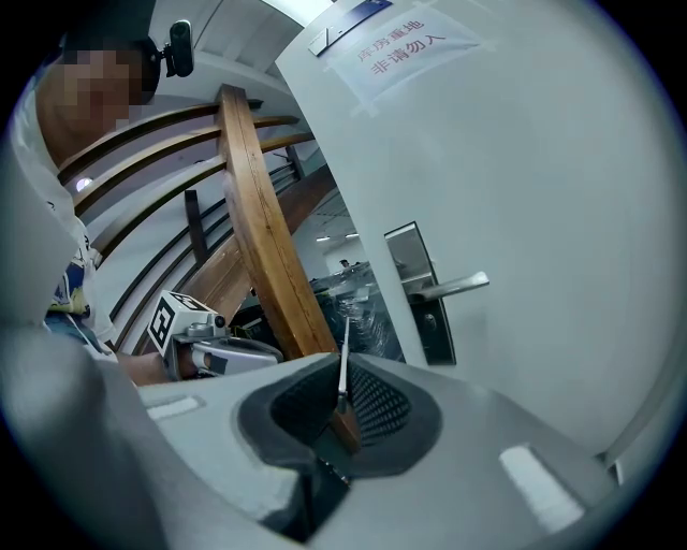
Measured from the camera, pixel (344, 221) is 346.2 cm away.
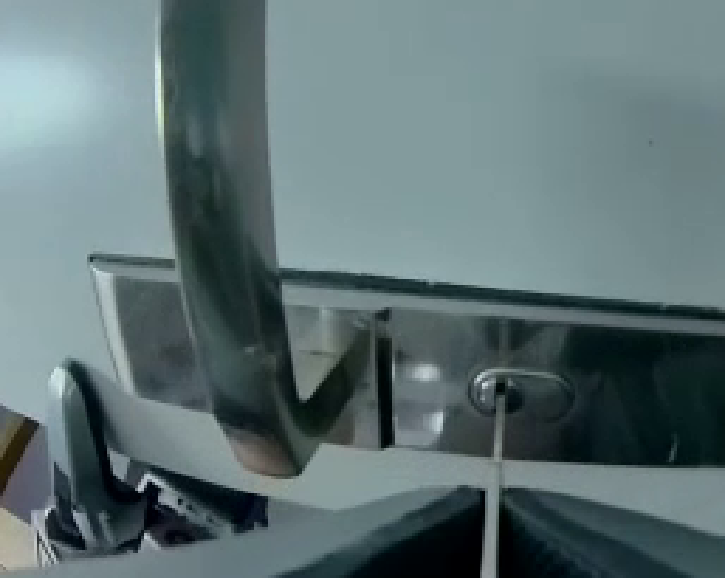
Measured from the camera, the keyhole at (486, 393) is 15.3 cm away.
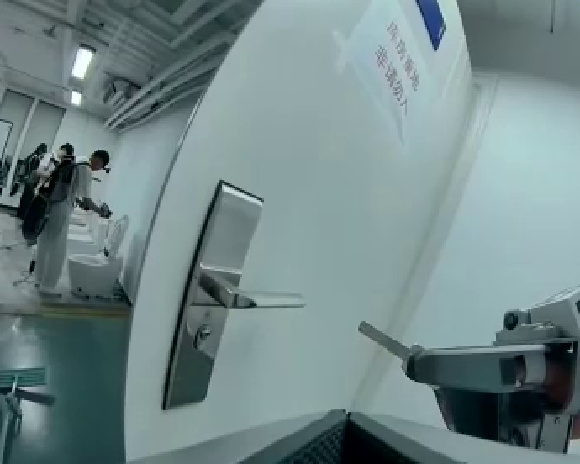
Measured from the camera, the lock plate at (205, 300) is 32.2 cm away.
